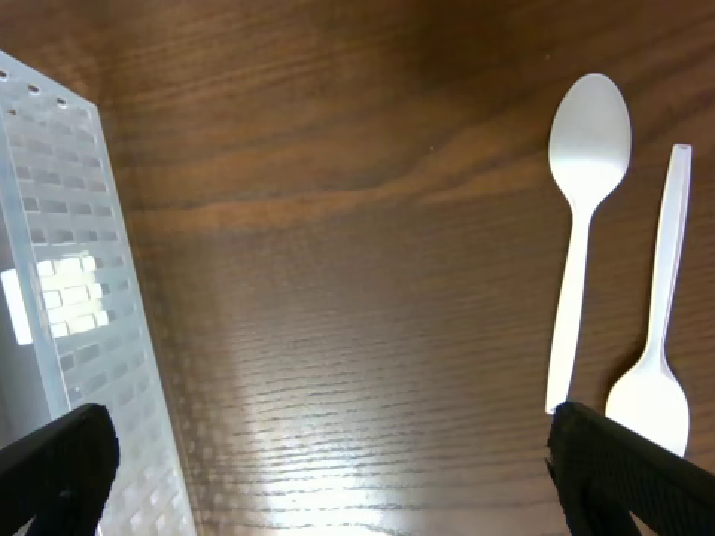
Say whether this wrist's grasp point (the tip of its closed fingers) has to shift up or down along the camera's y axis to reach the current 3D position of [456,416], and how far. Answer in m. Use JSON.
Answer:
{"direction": "down", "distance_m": 0.044}

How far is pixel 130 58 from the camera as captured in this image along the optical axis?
0.257m

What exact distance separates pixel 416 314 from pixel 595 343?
8.9 centimetres

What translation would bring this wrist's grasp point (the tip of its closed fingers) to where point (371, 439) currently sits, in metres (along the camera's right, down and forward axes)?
(0.014, 0.059, 0.169)

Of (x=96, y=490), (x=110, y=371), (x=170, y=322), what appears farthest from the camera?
(x=170, y=322)

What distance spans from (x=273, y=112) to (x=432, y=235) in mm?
106

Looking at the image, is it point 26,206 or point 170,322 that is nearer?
point 26,206

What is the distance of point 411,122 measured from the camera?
248 mm

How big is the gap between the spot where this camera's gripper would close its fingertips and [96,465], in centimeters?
4.2

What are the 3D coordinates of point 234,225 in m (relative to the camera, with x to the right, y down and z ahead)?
(-0.067, -0.023, 0.260)

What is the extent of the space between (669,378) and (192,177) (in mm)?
262

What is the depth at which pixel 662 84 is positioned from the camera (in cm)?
23.8

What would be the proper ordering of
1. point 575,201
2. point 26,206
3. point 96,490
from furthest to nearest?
1. point 575,201
2. point 26,206
3. point 96,490

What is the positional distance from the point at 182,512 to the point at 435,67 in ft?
0.911

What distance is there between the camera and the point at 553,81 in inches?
9.51

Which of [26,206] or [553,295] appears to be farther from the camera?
[553,295]

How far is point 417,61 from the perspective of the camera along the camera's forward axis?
0.806ft

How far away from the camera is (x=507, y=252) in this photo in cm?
25.0

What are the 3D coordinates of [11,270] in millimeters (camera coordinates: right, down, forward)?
(-205, 1, 270)

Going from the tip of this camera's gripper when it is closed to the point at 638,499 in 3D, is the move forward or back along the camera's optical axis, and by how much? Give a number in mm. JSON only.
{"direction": "back", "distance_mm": 22}

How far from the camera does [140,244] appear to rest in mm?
265

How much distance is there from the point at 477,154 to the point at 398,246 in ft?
0.199

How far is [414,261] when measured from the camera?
0.833 ft

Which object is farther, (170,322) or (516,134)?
(170,322)

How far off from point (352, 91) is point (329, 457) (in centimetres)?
19.7

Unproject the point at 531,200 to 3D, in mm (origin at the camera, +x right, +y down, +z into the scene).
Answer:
(86, -34, 247)

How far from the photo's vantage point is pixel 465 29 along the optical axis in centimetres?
24.3
